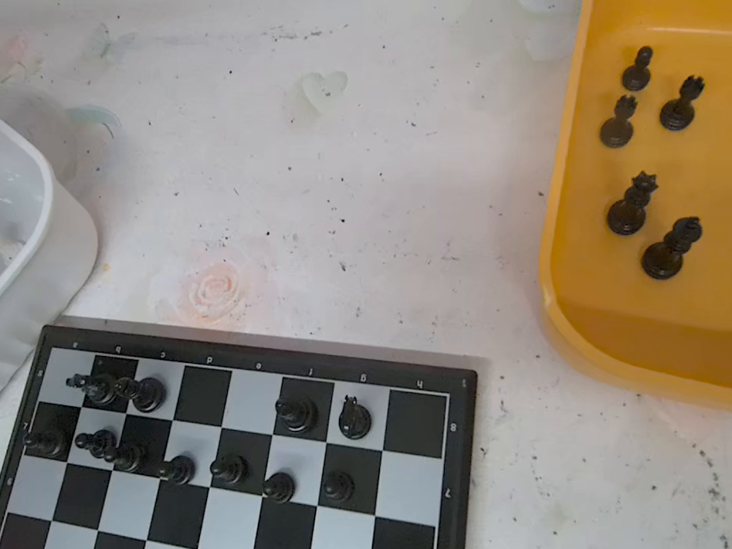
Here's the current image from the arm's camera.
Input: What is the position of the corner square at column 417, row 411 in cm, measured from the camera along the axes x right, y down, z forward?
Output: (3.8, 4.4, 28.4)
